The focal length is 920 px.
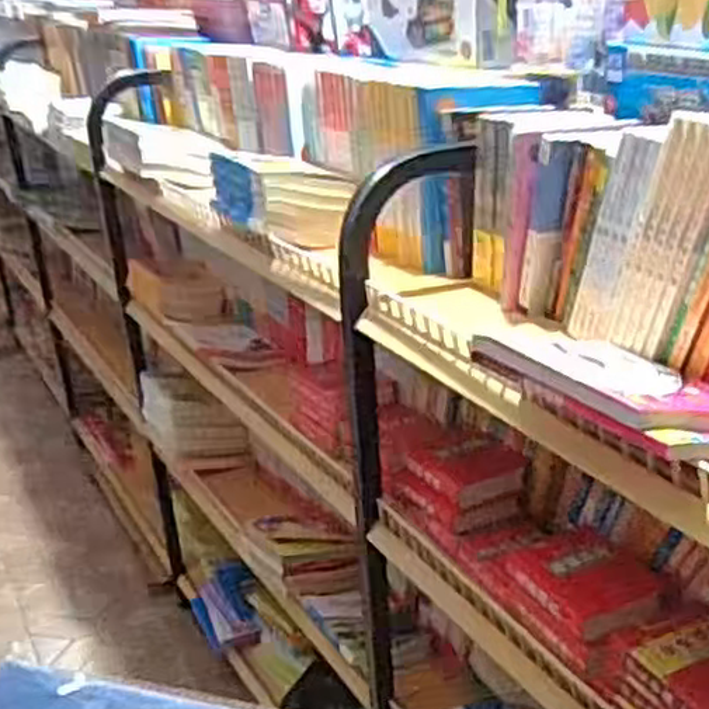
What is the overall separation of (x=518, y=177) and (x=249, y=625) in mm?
1367

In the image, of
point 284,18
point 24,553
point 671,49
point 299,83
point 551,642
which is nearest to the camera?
point 551,642

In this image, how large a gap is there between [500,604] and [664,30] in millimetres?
702

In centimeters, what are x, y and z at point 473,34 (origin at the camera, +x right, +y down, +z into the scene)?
(19.2, -48.9, 149.1)

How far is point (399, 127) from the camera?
1.226 m

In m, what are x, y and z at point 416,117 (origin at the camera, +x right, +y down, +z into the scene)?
(0.082, -0.289, 1.194)

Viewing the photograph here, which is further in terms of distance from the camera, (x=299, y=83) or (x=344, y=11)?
(x=344, y=11)

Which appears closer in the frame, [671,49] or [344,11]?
[671,49]

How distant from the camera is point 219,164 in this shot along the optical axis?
1388mm

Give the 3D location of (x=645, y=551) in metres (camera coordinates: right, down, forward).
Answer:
(0.314, 0.212, 0.952)

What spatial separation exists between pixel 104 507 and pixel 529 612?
200.2cm

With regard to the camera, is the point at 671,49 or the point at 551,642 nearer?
the point at 551,642

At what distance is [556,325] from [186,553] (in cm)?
149.6

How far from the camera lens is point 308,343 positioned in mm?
1673

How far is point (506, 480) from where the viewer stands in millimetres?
1163

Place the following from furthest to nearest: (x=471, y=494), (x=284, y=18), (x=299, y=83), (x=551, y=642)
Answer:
1. (x=284, y=18)
2. (x=299, y=83)
3. (x=471, y=494)
4. (x=551, y=642)

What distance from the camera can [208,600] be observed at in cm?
213.1

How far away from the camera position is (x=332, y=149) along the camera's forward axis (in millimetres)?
1421

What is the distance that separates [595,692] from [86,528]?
2071 millimetres

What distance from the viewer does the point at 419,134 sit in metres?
1.203

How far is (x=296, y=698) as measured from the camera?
1758 millimetres

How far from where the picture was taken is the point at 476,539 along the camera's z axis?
113.1cm

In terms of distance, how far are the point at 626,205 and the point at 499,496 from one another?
43.7 centimetres
